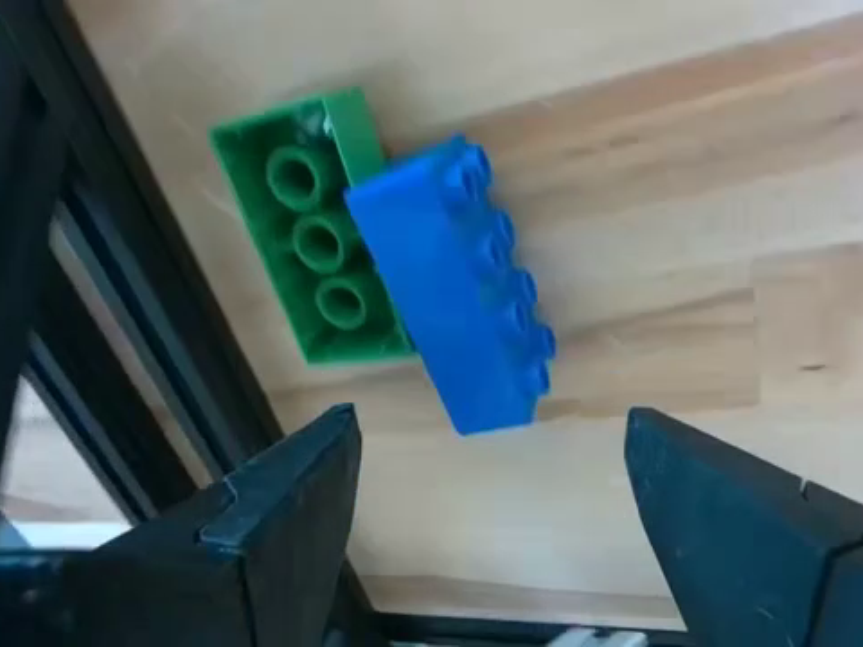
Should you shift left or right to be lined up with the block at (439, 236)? Should be left.
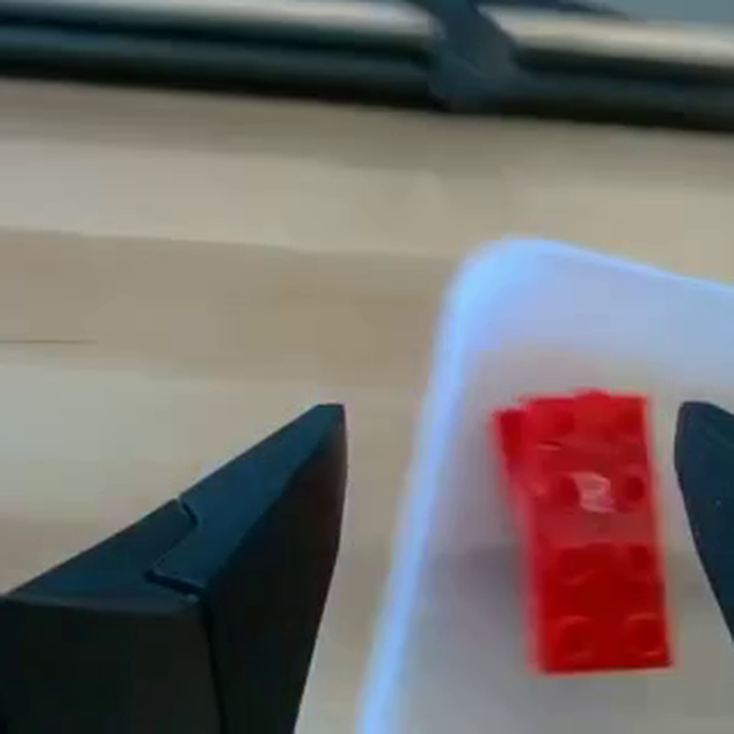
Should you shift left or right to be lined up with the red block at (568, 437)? Should be right.
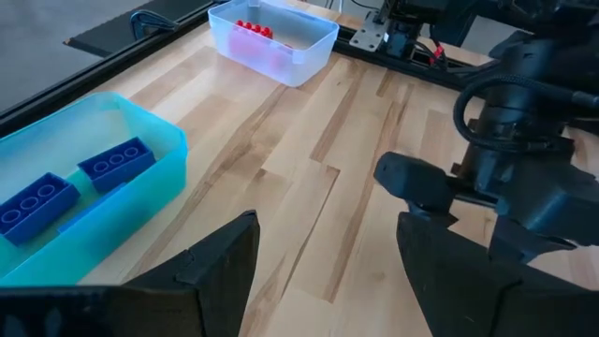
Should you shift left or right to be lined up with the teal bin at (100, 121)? Should be left.
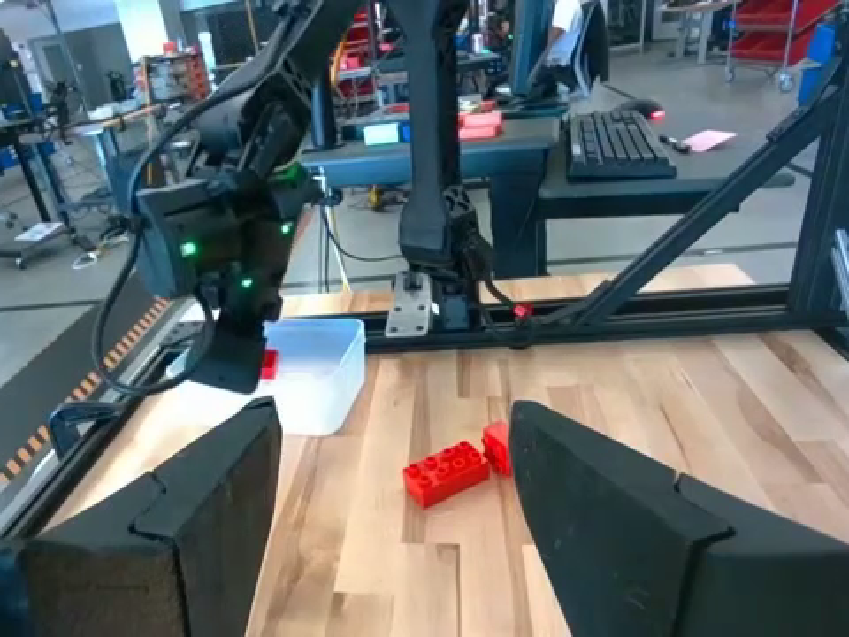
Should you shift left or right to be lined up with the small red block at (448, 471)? Should be right.
